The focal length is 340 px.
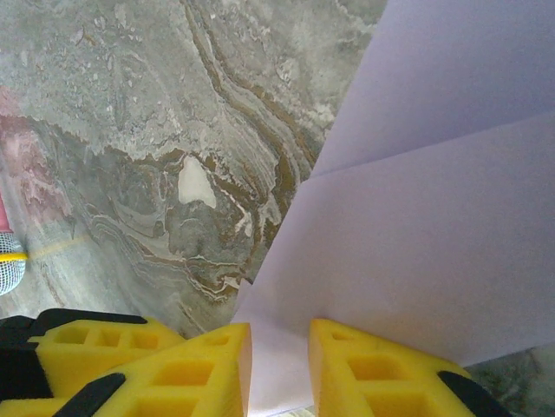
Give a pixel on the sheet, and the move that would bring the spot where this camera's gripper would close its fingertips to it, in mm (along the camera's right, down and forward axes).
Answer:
[434,217], offset (29, -34, -28)

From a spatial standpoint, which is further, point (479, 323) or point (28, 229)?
point (28, 229)

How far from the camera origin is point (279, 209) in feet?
0.317

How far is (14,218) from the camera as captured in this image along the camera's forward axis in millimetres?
293

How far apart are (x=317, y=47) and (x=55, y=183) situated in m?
0.201

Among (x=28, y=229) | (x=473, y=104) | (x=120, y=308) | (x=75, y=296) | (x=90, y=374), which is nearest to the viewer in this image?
(x=473, y=104)

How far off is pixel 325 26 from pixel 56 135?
18.5 cm

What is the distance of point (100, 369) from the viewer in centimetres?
11.7

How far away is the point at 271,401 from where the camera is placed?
10.6cm

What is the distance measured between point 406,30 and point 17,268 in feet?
1.081

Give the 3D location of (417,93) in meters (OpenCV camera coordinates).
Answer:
(0.027, -0.022, 0.065)

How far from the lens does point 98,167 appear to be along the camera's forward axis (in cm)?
16.8

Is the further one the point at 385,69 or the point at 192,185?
the point at 192,185

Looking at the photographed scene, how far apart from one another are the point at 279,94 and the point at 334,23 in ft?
0.071

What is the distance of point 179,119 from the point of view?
0.120m

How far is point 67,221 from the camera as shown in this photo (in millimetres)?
211

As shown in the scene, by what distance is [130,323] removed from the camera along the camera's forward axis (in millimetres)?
136

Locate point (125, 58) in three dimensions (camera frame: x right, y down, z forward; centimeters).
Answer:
(-6.2, -6.0, 13.5)
